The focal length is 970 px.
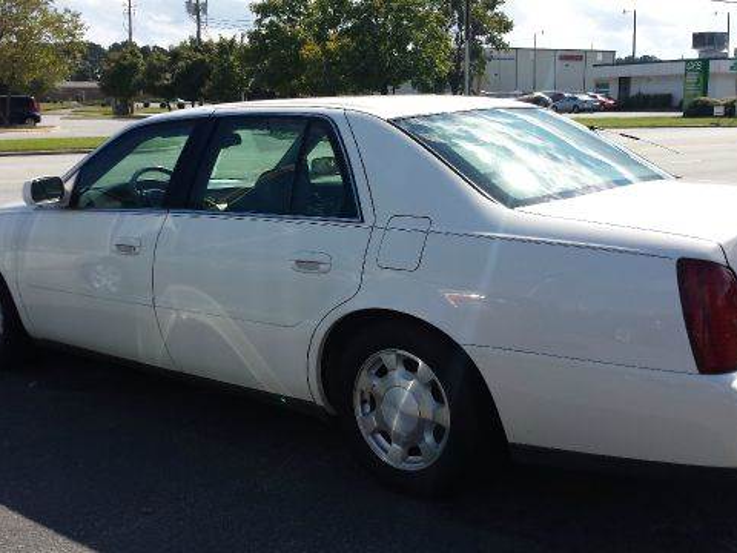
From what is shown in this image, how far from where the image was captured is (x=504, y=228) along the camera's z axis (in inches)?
137

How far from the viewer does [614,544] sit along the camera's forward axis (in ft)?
11.3

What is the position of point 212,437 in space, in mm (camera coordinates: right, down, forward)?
(-746, 769, 4664)

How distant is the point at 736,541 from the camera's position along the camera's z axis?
3436 millimetres

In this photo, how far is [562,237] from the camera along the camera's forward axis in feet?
11.0

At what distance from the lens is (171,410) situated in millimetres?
5057

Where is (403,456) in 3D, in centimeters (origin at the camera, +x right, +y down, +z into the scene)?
(14, 73, 391)

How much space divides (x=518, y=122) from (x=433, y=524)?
189 centimetres

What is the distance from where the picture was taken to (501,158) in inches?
157

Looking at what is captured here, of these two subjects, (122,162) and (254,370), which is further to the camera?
(122,162)

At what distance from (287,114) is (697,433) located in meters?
2.27

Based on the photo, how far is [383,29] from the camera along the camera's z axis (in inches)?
1463

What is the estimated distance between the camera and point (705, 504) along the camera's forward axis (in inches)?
147

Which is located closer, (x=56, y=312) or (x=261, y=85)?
(x=56, y=312)

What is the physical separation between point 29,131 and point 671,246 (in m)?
44.7

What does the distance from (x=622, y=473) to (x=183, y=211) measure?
7.82ft

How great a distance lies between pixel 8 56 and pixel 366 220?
52.9 metres

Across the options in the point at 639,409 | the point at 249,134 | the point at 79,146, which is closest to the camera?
the point at 639,409

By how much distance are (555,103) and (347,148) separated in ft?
217

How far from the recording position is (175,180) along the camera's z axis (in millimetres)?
4711

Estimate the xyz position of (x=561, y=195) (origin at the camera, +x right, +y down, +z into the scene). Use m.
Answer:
(0.76, -0.32, 3.80)

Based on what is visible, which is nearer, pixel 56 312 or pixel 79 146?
pixel 56 312

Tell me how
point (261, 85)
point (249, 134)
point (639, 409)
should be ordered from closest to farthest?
point (639, 409) → point (249, 134) → point (261, 85)
